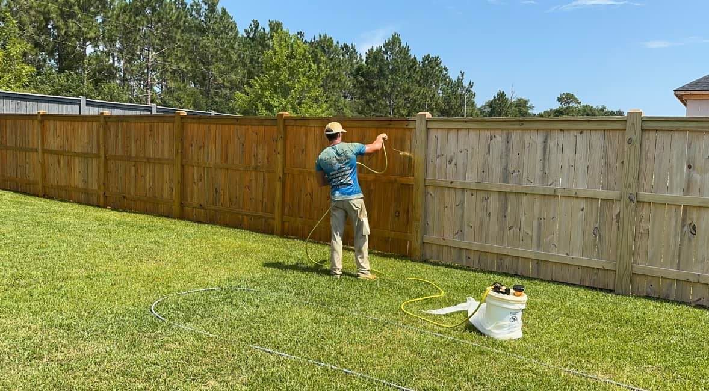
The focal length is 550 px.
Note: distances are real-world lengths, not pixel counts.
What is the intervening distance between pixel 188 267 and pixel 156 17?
34838 millimetres

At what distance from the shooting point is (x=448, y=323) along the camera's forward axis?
450cm

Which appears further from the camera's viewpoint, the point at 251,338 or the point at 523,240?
the point at 523,240

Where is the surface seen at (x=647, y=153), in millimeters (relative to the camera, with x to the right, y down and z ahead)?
(2905, -414, 5457)

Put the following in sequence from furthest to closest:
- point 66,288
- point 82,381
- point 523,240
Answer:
point 523,240 → point 66,288 → point 82,381

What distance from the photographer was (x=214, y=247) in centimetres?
725

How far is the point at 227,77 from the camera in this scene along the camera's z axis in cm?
3909

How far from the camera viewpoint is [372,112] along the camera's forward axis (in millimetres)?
41844

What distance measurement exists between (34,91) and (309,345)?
104 feet

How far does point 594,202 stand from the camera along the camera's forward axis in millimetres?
5758

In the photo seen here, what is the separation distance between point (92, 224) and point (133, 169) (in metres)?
2.02

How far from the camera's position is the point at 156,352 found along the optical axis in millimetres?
3684

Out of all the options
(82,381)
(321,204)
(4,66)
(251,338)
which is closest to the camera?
(82,381)

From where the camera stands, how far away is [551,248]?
6035mm

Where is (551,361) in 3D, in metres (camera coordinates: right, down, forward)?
(1.33, 1.13, 3.73)

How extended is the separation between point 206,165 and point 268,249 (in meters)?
2.67

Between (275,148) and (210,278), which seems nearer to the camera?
(210,278)

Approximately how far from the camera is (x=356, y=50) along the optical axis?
146 ft

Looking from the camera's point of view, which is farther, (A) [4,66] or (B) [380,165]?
(A) [4,66]

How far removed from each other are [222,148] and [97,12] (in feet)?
101

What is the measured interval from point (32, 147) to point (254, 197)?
6.69 meters

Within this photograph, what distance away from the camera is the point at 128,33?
35531 millimetres

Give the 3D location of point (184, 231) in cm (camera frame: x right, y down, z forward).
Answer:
(-258, 54, 835)
